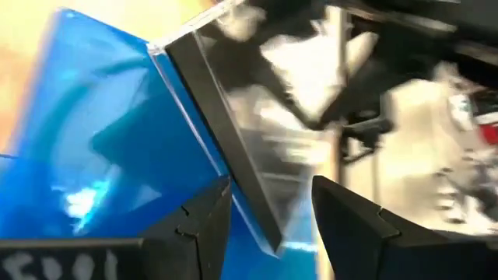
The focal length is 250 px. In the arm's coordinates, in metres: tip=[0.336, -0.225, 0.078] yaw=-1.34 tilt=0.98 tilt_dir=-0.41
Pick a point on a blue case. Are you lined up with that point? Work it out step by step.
Blue case: pixel (92, 140)
Spot straight below the gripper: (196, 203)
Offset right in the image ≈ -0.062 m
Offset up in the image ≈ 0.027 m
Image right, in the arm's axes = (cos(yaw), sin(yaw)) = (cos(-1.34), sin(-1.34)) = (0.229, -0.973)
Image up, in the arm's axes = (-sin(yaw), cos(yaw)) = (0.973, 0.229)
Move = offset right × image right + offset up × image up = -0.062 × (0.229, -0.973) + 0.027 × (0.973, 0.229) = (0.012, 0.067) m
New position = tip + move = (0.336, -0.225) + (0.012, 0.067) = (0.348, -0.158) m
Length of the move = √(0.012² + 0.067²) = 0.068 m
Lined up (within 0.02 m)? 0.068 ≥ 0.02, so no
